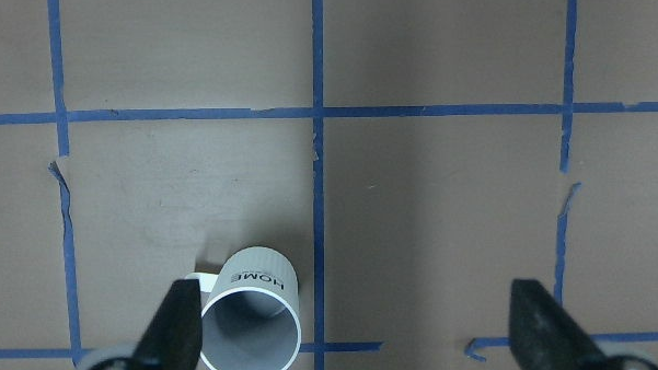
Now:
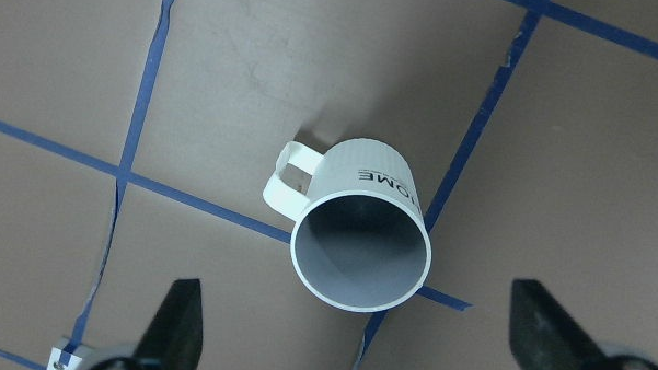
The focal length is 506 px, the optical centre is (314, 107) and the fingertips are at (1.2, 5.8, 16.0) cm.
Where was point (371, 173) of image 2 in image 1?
[240, 274]
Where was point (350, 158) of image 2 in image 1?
[231, 268]
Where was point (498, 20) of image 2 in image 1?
[297, 132]
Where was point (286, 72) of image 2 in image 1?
[169, 224]
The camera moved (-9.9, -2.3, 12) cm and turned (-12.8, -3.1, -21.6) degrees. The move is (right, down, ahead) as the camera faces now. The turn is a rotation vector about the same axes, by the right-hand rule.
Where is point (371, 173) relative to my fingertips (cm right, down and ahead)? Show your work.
Match in image 1: (240, 274)
Lens distortion: small
Without the rotation = (240, 274) rotated by (12.8, 3.1, 21.6) degrees = (237, 126)
Parallax in x = 237 - 371 = -134 px
Pixels from centre = 237 - 314 = -77 px
Depth = (focal length × move right - pixels from centre × move ahead) / parallax = (506 × (-9.9) - (-77) × 12) / (-134) = (-5009.4 - (-924)) / (-134) = -4085.4 / (-134) = 30.5 cm
Right of the camera = (x - centre x) × depth / focal length = (371 - 314) × 30.5 / 506 = 3.4 cm
Down from the camera = (y - centre y) × depth / focal length = (173 - 107) × 30.5 / 506 = 4.0 cm
From the fingertips = (right, down, depth) - fingertips = (3.4, 4.0, 30.5) - (1.2, 5.8, 16.0) = (2.2, -1.8, 14.5) cm
Between the fingers? no
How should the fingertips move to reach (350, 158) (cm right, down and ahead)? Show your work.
Match in image 1: (231, 268)
Lens distortion: small
Without the rotation = (231, 268) rotated by (12.8, 3.1, 21.6) degrees = (231, 117)
Parallax in x = 231 - 350 = -119 px
Pixels from centre = 231 - 314 = -83 px
Depth = (focal length × move right - pixels from centre × move ahead) / parallax = (506 × (-9.9) - (-83) × 12) / (-119) = (-5009.4 - (-996)) / (-119) = -4013.4 / (-119) = 33.7 cm
Right of the camera = (x - centre x) × depth / focal length = (350 - 314) × 33.7 / 506 = 2.4 cm
Down from the camera = (y - centre y) × depth / focal length = (158 - 107) × 33.7 / 506 = 3.4 cm
From the fingertips = (right, down, depth) - fingertips = (2.4, 3.4, 33.7) - (1.2, 5.8, 16.0) = (1.2, -2.4, 17.7) cm
Between the fingers? no
